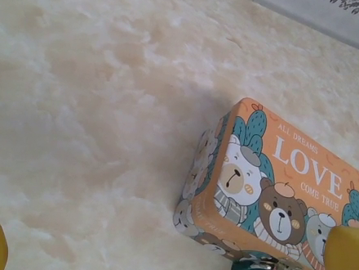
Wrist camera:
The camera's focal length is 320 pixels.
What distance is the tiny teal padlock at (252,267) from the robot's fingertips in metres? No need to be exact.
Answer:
0.22 m.
